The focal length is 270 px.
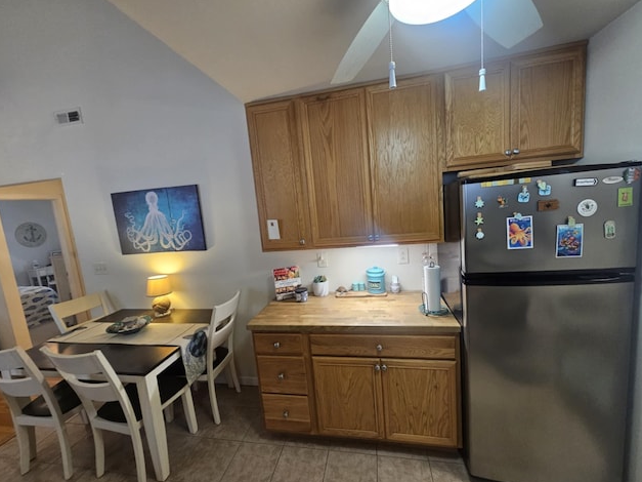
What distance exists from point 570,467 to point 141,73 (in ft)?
13.0

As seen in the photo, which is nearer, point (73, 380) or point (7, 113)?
point (73, 380)

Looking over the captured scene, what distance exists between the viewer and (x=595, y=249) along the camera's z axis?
4.09ft

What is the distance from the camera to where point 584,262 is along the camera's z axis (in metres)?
1.26

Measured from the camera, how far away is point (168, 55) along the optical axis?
7.53 ft

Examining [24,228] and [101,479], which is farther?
[24,228]

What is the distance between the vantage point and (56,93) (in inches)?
102

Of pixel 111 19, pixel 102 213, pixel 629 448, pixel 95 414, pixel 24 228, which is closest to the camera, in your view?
pixel 629 448

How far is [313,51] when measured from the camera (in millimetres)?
1414

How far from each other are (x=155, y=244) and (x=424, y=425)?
2.62 m

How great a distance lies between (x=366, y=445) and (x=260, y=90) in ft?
8.02

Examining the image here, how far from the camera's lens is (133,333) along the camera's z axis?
6.84ft

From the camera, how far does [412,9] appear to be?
84 cm

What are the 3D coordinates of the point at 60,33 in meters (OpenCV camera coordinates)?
(-2.25, -1.80, 2.41)

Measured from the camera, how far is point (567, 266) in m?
1.28

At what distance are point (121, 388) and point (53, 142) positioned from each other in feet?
8.40

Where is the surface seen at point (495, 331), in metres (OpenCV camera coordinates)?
(0.89, 0.46, 1.39)

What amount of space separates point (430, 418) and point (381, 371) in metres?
0.41

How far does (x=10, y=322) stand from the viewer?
10.2 feet

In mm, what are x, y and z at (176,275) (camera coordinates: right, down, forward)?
(-1373, 329, 2624)

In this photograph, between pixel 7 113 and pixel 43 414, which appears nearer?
pixel 43 414

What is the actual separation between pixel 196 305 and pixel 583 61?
3250 mm

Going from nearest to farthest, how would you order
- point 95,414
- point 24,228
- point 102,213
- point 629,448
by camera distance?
point 629,448 → point 95,414 → point 102,213 → point 24,228
